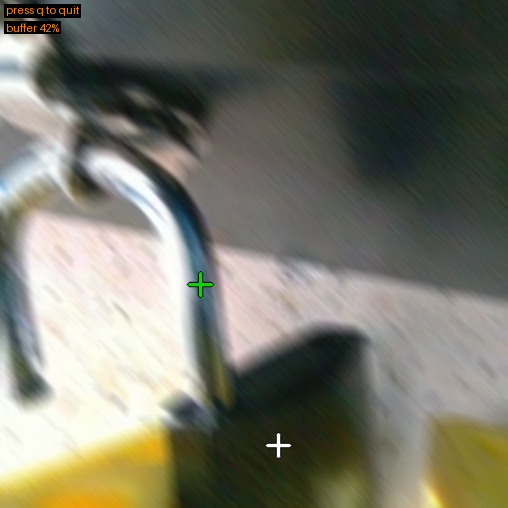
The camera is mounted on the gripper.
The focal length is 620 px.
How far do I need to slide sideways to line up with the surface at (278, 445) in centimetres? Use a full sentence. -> Compared with the fingertips, the surface at (278, 445) sits off to the side by 0.5 cm left.
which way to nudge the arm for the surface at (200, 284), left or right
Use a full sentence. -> Relative to my fingers, the surface at (200, 284) is on my left.
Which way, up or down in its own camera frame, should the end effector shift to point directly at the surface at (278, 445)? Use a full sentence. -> Judging by the wrist camera, the tool tip reaches alignment with the surface at (278, 445) by moving up.
